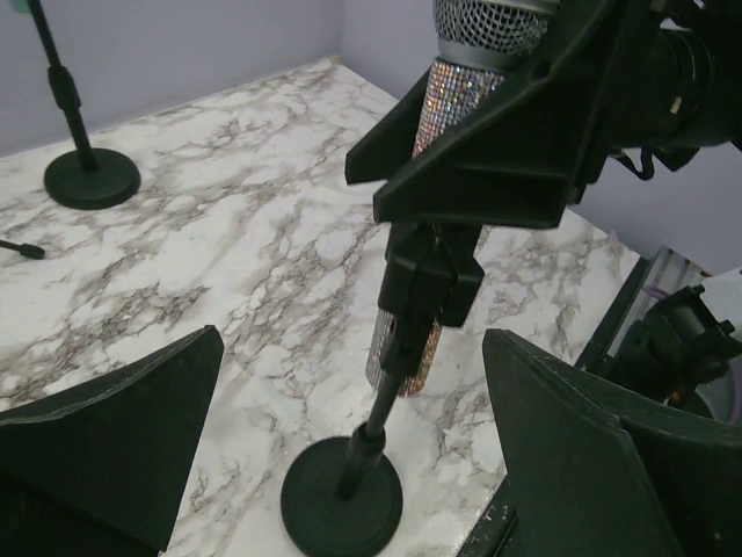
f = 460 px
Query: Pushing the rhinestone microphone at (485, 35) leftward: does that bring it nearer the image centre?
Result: yes
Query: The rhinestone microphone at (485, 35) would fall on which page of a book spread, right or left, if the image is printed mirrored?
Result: left
